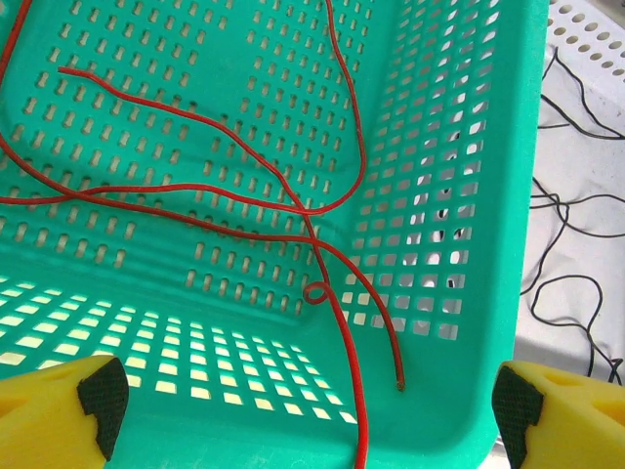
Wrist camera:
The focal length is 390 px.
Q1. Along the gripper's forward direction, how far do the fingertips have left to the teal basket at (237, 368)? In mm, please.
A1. 42mm

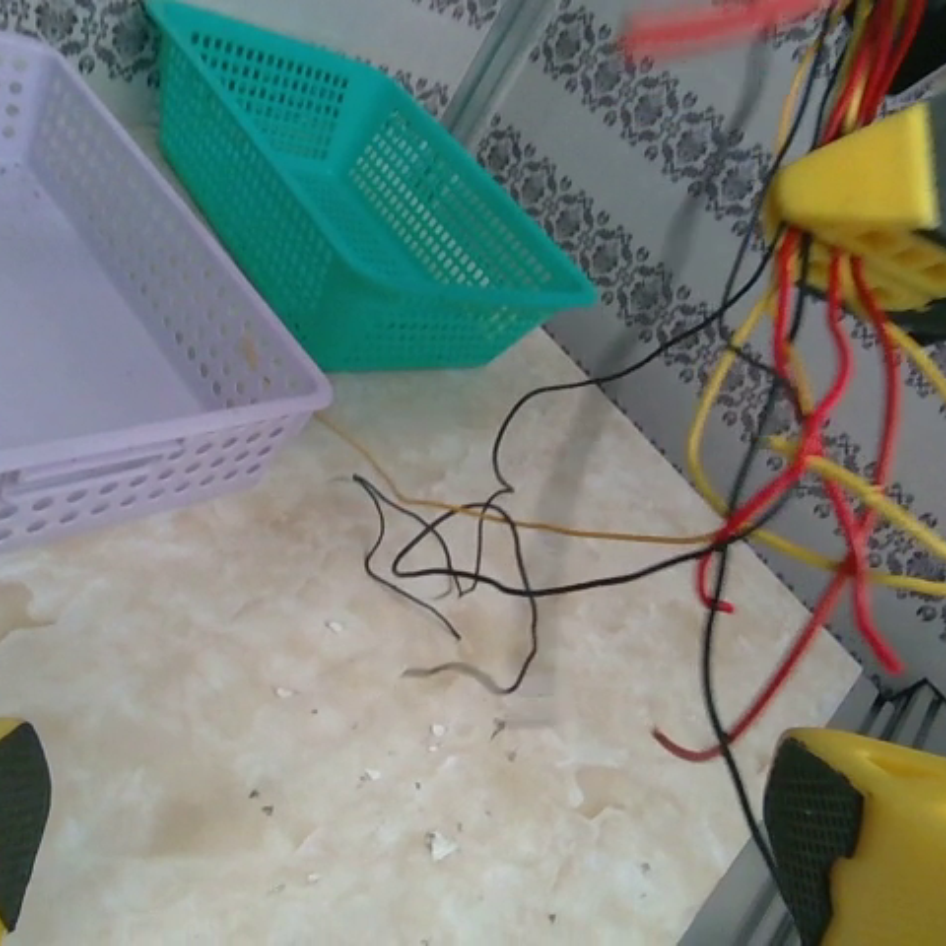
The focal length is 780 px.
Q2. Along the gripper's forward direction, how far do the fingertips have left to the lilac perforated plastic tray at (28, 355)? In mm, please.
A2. 335mm

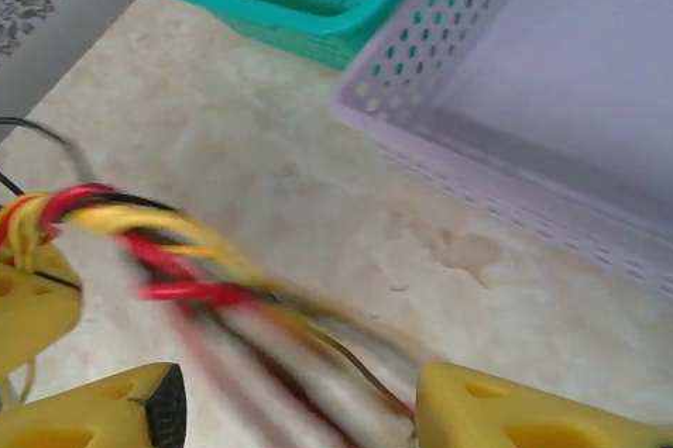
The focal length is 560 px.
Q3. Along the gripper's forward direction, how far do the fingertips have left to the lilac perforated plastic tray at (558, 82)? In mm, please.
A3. 273mm

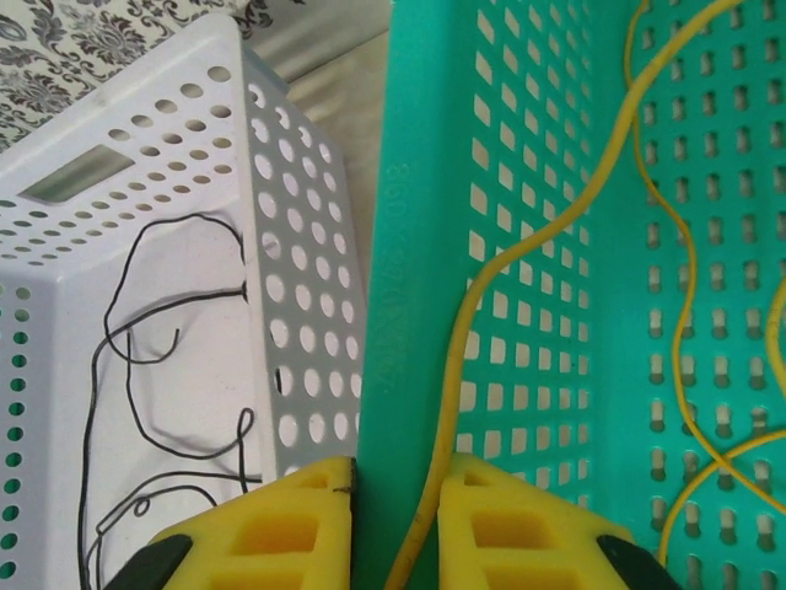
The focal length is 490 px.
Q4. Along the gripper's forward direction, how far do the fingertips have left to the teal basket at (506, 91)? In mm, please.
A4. 53mm

